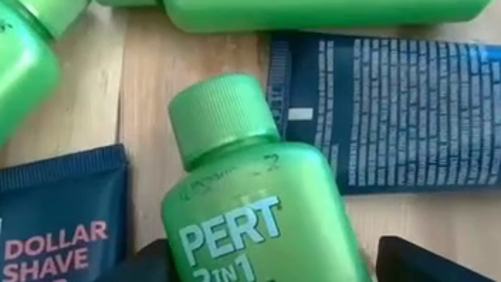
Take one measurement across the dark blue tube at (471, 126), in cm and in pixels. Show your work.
Physical span ~ 3.4 cm
Endpoints: (468, 189), (475, 45)
Span in the image = sqrt((475 - 468)**2 + (189 - 45)**2) = 144 px
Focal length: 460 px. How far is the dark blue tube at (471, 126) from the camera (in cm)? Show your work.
Distance = focal length * physical span / span in the image = 460 * 3.4 / 144 = 10.9 cm
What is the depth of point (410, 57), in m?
0.107
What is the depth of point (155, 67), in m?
0.122
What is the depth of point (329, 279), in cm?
8.3
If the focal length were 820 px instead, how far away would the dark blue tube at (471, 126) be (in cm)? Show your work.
Distance = focal length * physical span / span in the image = 820 * 3.4 / 144 = 19.4 cm
